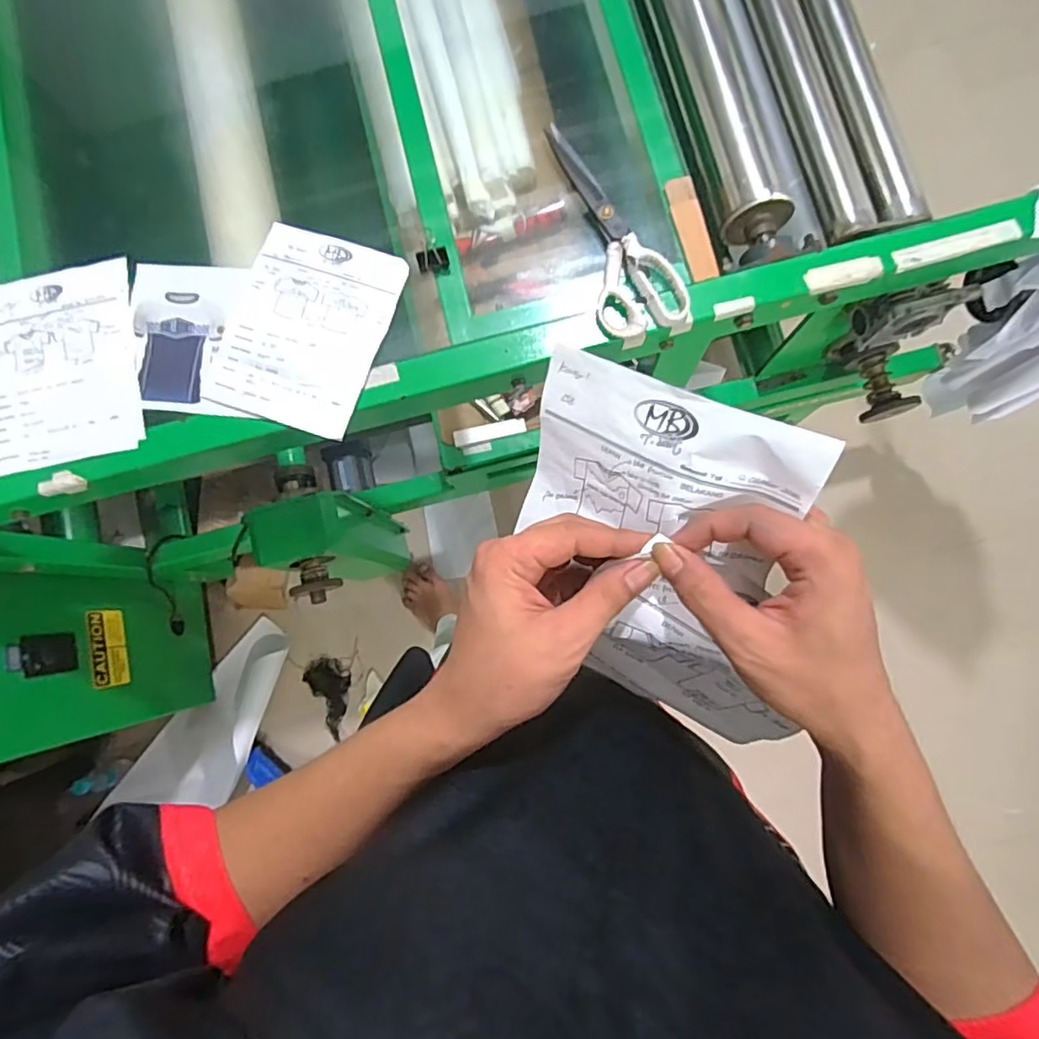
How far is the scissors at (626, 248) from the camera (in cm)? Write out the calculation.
Edges: (553, 124), (612, 339)
Real span parallel to the image plane ≈ 22.3 cm
Apparent span = sqrt((612 - 553)^2 + (339 - 124)^2) = 223 px
Focal length ≈ 600 px
Distance = focal length * real span / apparent span = 600 * 22.3 / 223 = 60.0 cm
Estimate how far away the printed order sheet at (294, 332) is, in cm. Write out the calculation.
Edges: (346, 241), (269, 421)
Real span parallel to the image plane ≈ 20.5 cm
Apparent span = sqrt((346 - 269)^2 + (421 - 241)^2) = 196 px
Distance = focal length * real span / apparent span = 600 * 20.5 / 196 = 62.8 cm
